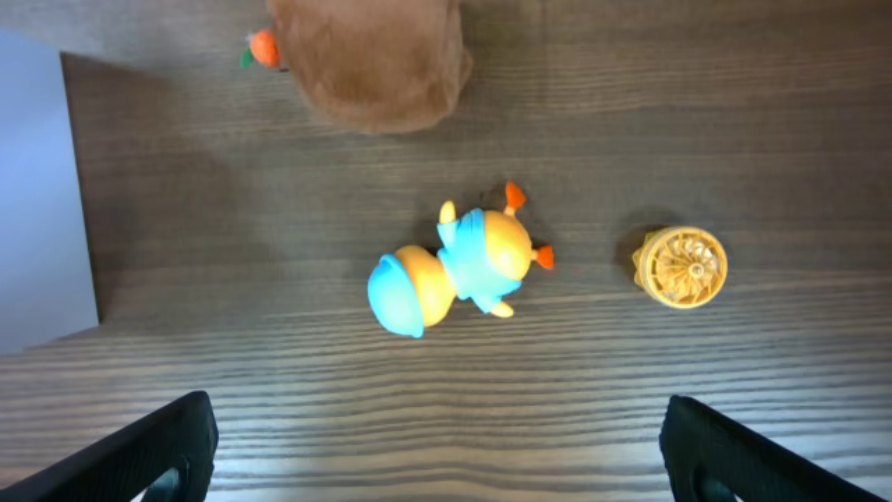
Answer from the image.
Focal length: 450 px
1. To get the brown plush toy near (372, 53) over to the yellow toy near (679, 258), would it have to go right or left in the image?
right
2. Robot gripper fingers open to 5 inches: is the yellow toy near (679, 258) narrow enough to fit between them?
yes
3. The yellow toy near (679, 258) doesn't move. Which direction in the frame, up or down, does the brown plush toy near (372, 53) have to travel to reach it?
down
